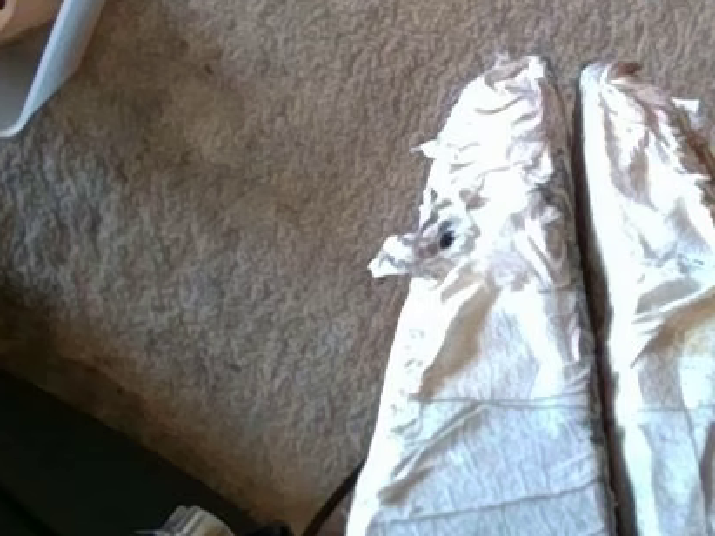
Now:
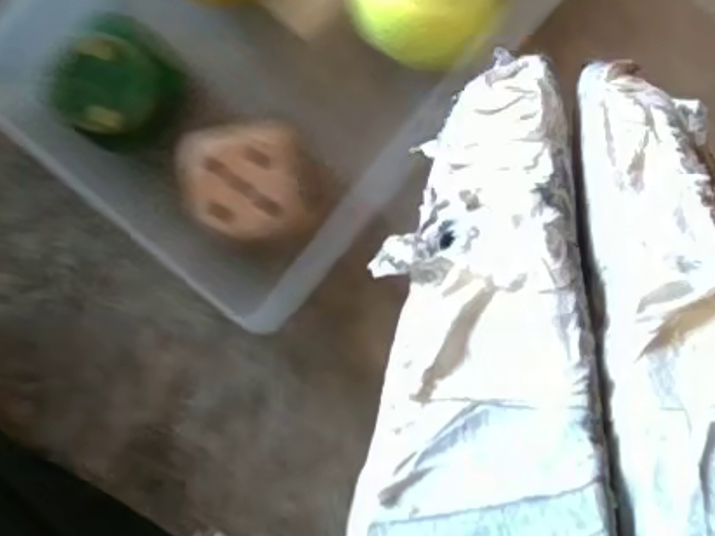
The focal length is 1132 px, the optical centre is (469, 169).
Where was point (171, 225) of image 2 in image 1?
out of view
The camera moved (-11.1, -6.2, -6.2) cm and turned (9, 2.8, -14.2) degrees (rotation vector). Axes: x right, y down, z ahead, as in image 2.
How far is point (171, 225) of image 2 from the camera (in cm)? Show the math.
Same point in image 1: out of view, so can't triangulate
Estimated depth: about 56.5 cm
